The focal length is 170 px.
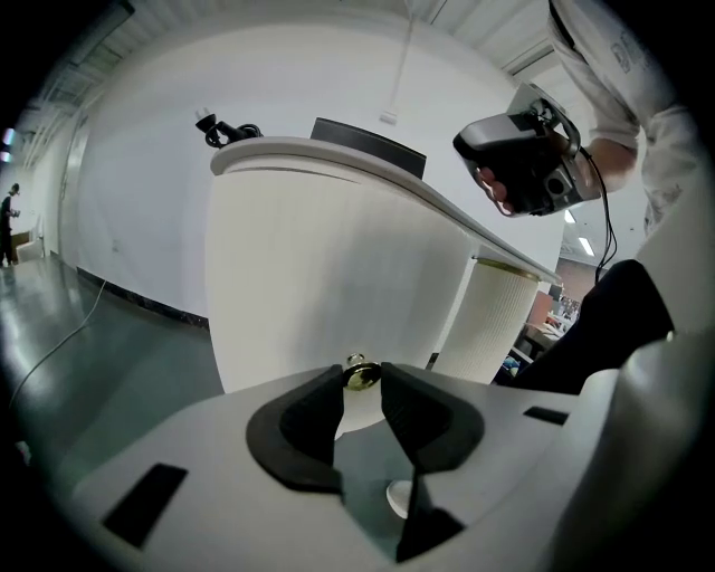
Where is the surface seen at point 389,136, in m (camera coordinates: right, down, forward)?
(0.150, -0.720, 0.665)

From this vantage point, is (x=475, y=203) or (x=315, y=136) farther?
(x=475, y=203)

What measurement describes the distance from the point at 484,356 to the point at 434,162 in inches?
37.27

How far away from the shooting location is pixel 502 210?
0.511 ft

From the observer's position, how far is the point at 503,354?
52.7cm

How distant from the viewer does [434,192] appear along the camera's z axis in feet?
0.64

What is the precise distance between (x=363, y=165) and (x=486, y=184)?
138 mm

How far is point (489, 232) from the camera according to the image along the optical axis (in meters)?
0.29

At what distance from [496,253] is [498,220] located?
2.695 feet

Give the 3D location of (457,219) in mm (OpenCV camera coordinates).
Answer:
(167, -109, 252)

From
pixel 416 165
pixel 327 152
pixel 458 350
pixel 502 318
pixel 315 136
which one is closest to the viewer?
pixel 327 152

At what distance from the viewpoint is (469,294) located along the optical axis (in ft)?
2.06

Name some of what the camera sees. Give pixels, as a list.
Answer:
- small brass knob [361,372]

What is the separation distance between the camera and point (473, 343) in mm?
574

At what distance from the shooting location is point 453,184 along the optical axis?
2.526ft

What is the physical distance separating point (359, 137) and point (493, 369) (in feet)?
2.88

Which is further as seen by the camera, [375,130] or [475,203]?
[475,203]

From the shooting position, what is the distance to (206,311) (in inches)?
30.57
